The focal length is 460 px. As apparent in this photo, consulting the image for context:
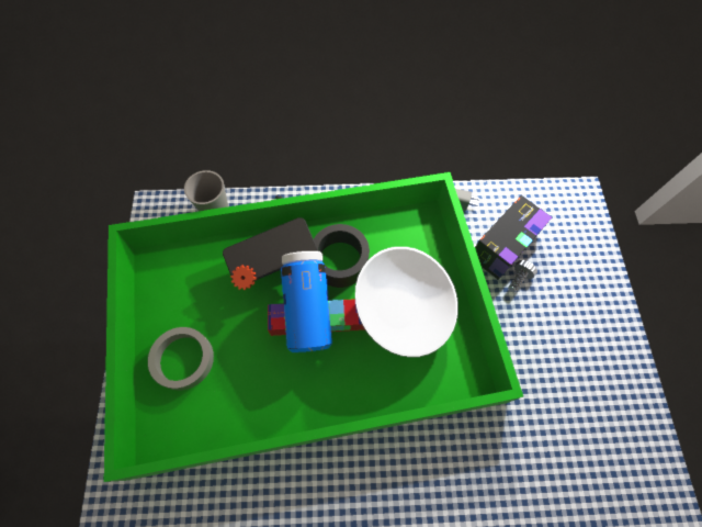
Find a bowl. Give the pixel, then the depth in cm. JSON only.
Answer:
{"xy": [406, 301], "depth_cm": 77.9}

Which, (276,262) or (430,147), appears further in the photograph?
(430,147)

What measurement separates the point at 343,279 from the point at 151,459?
0.41 m

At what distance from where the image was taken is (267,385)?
2.457 ft

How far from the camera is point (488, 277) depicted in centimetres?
83.4

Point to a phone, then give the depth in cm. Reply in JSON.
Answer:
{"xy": [270, 248], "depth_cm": 78.6}

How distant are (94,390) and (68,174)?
87.5cm

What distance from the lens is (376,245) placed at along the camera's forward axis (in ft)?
2.80

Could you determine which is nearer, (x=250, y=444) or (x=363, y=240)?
(x=250, y=444)

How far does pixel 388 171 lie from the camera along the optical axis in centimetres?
184.0

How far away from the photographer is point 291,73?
2041 millimetres

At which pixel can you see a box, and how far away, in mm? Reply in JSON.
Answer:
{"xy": [510, 236], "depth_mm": 789}

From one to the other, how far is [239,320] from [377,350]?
0.794ft

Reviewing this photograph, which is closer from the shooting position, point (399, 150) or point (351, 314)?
point (351, 314)

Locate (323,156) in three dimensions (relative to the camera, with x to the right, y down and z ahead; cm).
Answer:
(-11.3, -43.2, 186.5)

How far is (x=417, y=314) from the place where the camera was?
2.554ft

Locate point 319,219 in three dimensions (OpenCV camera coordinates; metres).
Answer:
(-0.059, -0.084, 0.872)

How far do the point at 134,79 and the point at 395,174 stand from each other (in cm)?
122.0

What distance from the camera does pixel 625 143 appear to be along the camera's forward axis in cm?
191.5

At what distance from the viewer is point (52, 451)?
55.60 inches
